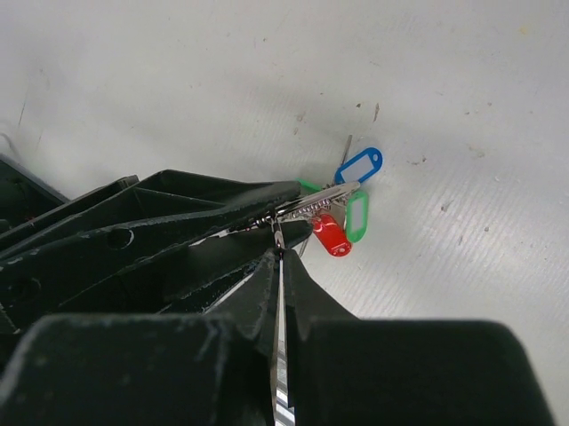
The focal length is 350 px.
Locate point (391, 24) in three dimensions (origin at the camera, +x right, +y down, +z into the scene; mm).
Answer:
(88, -159, 285)

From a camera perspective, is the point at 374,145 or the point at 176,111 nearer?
the point at 374,145

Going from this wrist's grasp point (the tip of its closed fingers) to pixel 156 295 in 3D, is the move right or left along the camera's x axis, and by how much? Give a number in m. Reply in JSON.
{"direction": "left", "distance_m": 0.055}

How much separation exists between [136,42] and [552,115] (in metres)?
0.393

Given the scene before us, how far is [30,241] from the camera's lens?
123 millimetres

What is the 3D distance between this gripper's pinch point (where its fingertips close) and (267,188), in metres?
0.036

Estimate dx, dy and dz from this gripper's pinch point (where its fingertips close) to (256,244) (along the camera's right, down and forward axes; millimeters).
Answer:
(-13, -4, 18)

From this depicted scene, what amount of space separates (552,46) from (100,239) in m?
0.320

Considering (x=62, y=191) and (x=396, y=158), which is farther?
(x=62, y=191)

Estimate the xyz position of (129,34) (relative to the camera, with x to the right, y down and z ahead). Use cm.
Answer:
(-17.0, -19.7, 37.1)

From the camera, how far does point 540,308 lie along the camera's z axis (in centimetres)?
26.7

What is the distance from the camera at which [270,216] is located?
177 mm

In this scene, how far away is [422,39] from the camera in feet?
0.913

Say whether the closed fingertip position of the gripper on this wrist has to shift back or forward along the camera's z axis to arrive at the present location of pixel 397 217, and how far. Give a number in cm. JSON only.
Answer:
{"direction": "forward", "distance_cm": 14.7}

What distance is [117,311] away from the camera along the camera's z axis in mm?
140

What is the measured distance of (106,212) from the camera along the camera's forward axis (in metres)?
0.150

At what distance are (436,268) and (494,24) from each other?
0.196m

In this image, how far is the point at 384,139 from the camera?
11.61 inches

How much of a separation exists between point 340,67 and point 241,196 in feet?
0.639

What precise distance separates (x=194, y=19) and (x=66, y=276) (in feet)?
1.032

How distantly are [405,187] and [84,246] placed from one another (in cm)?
24.5

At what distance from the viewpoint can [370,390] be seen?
0.099 feet

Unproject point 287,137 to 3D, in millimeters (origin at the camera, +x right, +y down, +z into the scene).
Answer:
(2, -73, 323)

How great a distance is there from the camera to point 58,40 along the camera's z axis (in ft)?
1.328

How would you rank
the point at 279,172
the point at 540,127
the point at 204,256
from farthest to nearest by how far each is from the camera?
the point at 279,172
the point at 540,127
the point at 204,256

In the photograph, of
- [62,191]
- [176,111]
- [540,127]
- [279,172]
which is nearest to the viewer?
[540,127]

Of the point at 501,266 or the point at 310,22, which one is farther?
the point at 310,22
